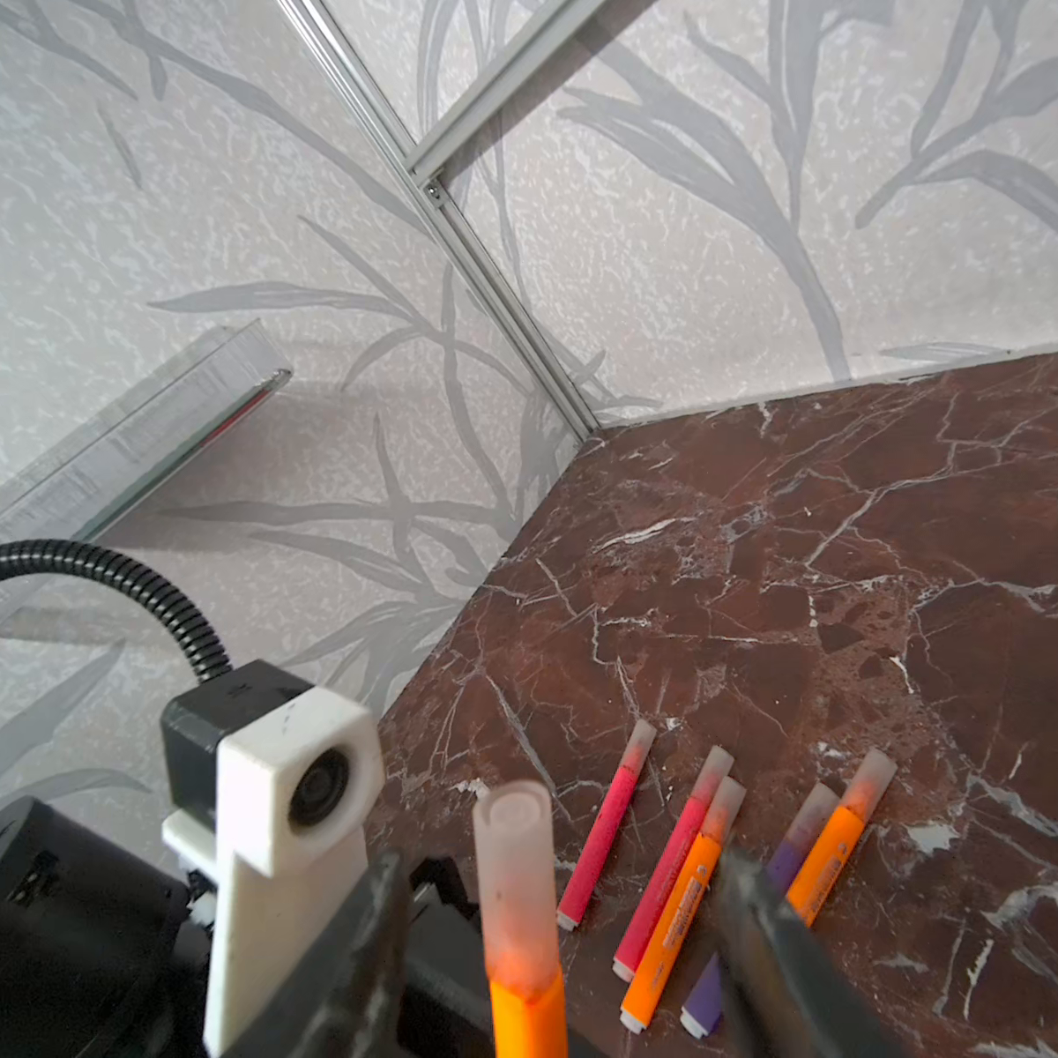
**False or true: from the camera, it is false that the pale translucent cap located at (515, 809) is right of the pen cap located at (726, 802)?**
True.

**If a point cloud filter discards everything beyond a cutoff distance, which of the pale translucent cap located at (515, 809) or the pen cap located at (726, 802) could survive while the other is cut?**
The pale translucent cap.

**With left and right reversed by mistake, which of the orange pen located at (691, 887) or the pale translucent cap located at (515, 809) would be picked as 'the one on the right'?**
The pale translucent cap.

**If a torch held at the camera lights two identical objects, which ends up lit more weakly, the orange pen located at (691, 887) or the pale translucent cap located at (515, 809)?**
The orange pen.

